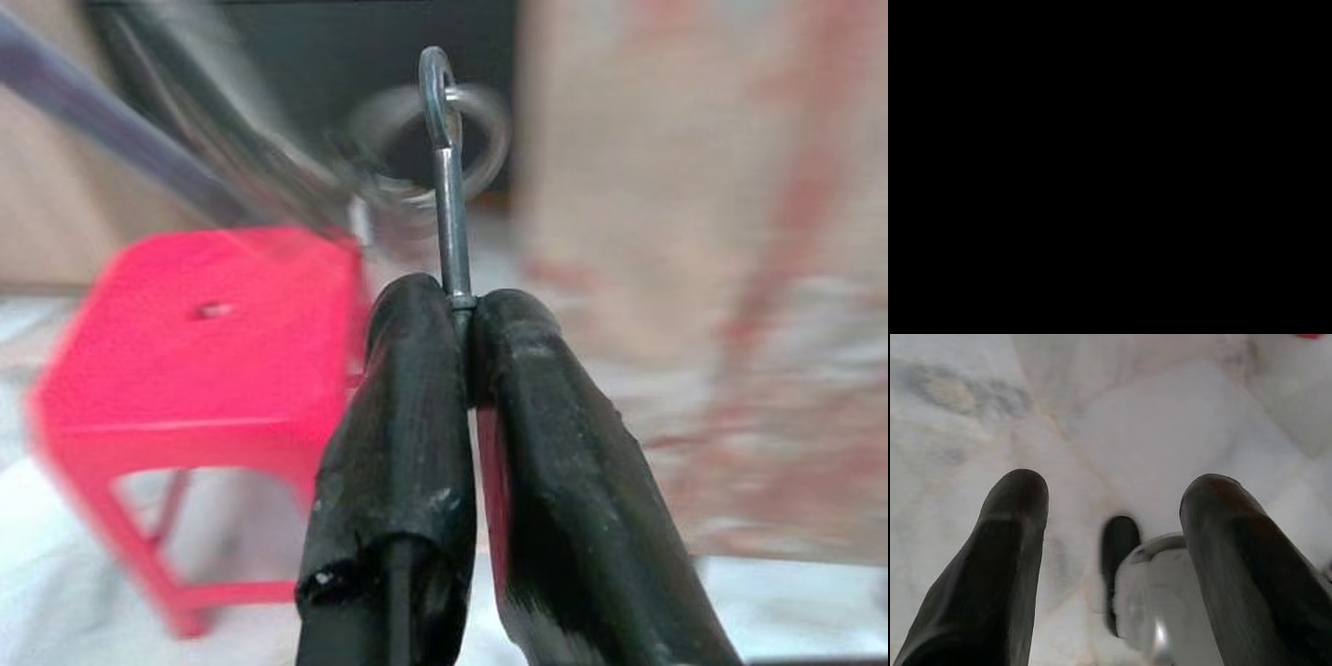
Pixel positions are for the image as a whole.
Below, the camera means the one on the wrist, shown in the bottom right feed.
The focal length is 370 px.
Quick one: depth of the marble floor seen at 932,398? No need to be exact.
66 centimetres

Depth estimate for point 1031,419, please. No need to be exact.
65 centimetres

what depth is point 962,413 at
No need to be exact.
66 centimetres

Report the depth value at point 926,416. No need to be exact.
66 centimetres

Could you check if point 962,491 is closer to the camera than 44 centimetres?
no

From this vantage point, how far off is point 1082,624? No need to be exact.
64 centimetres

